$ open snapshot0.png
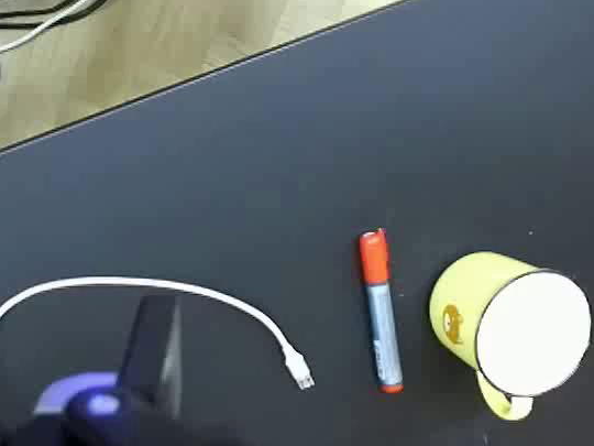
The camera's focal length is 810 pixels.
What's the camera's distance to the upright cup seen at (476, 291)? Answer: 59.7 cm.
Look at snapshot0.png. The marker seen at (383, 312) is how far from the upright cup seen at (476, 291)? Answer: 7.4 cm.
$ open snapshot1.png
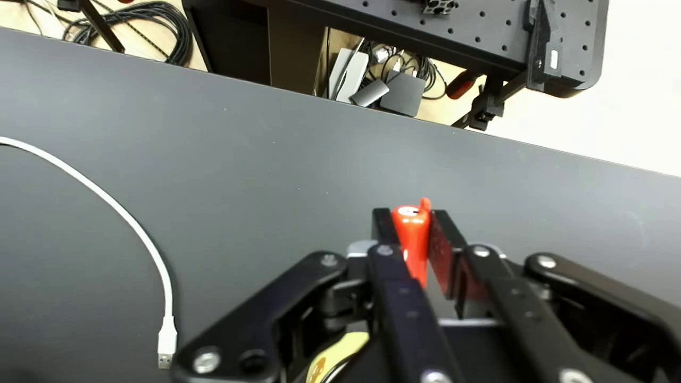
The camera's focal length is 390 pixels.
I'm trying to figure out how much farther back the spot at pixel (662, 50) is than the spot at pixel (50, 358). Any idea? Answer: 116.7 cm.
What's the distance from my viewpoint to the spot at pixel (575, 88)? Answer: 42.1 cm.
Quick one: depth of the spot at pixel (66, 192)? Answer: 31.6 cm.
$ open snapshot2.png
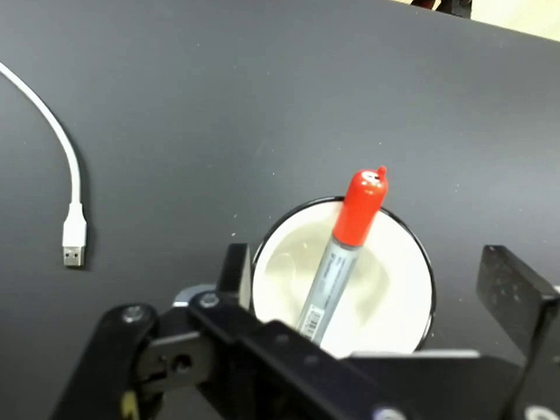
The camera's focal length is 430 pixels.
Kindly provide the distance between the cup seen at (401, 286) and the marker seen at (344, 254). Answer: 3.6 cm.
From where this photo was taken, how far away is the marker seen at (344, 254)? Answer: 19.0 cm.
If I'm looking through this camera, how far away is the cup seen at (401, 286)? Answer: 20.3 cm.
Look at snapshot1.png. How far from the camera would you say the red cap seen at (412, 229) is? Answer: 16.2 cm.
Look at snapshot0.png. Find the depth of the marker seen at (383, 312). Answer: 62.9 cm.
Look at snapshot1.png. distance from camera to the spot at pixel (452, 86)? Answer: 57.7 cm.
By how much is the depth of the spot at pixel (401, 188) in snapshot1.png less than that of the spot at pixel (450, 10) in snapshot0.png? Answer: 24.9 cm.
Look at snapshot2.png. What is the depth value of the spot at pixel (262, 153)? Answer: 30.6 cm.
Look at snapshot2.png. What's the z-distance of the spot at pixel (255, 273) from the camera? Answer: 19.8 cm.
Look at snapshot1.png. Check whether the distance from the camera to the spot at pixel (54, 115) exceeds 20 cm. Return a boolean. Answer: True
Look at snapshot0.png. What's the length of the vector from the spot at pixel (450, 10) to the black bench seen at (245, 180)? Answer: 19.8 cm.
